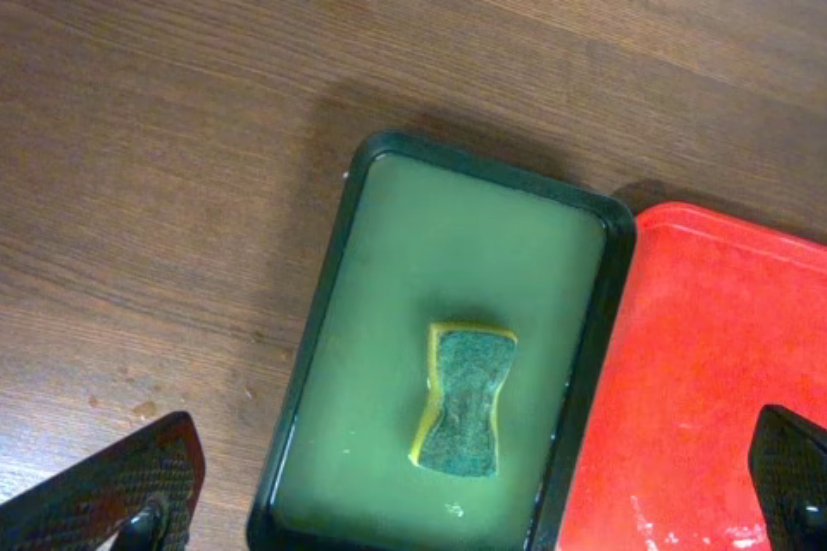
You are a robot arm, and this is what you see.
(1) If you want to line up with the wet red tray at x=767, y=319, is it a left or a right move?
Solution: Confirmed: right.
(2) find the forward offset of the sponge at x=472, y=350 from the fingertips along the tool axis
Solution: Looks like 219 millimetres.
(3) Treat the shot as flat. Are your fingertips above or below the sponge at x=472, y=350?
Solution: The fingertips appear below the sponge at x=472, y=350 in the shot.
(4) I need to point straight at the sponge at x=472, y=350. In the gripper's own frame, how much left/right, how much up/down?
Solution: Move the gripper 5 millimetres left and 147 millimetres down.
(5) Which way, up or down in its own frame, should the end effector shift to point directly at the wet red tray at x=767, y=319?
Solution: You'd move down.
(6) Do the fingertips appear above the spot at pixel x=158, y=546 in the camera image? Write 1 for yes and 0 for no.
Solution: 1.
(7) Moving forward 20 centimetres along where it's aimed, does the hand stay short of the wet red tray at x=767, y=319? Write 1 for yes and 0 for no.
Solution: 1
